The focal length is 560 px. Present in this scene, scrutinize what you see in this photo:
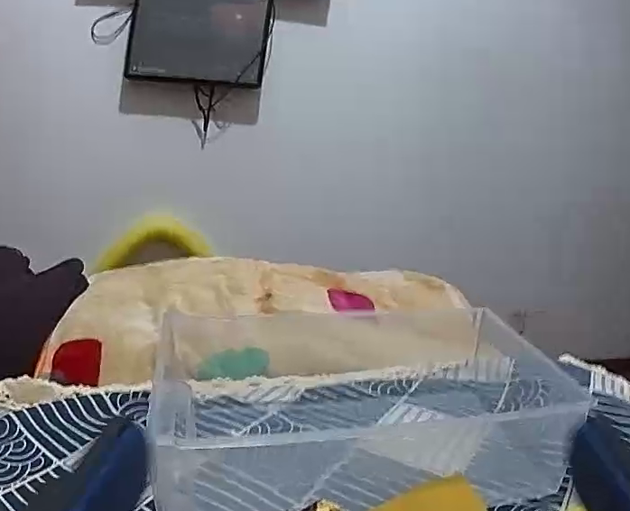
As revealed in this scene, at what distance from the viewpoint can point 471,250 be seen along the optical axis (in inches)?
74.59

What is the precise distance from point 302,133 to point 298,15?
36.9 centimetres

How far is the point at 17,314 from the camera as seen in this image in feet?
2.433

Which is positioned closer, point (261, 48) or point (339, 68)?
point (261, 48)

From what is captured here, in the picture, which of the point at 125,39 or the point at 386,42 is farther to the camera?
the point at 386,42

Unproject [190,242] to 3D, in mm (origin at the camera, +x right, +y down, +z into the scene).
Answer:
(-374, -39, 1647)

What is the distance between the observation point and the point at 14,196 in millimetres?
1512

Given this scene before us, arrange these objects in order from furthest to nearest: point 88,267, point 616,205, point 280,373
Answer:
point 616,205 → point 88,267 → point 280,373

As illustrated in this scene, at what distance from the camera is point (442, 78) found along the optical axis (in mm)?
1721

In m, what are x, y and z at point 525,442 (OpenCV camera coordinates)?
(0.121, 0.109, 0.293)

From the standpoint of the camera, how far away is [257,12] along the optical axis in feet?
4.861

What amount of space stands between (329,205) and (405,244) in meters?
0.296

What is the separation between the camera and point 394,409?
41.9 cm

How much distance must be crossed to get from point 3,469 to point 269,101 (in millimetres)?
1449

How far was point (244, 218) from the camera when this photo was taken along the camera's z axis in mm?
1694

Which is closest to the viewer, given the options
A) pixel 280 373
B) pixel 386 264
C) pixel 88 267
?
pixel 280 373

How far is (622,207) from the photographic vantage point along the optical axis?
2.011 metres

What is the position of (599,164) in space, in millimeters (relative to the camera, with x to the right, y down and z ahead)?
(1099, -363, 1936)

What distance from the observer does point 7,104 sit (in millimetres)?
1442

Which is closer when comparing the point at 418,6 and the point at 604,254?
the point at 418,6

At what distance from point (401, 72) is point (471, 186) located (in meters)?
0.459

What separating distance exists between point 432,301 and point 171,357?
2.322ft

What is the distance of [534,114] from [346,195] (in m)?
0.753
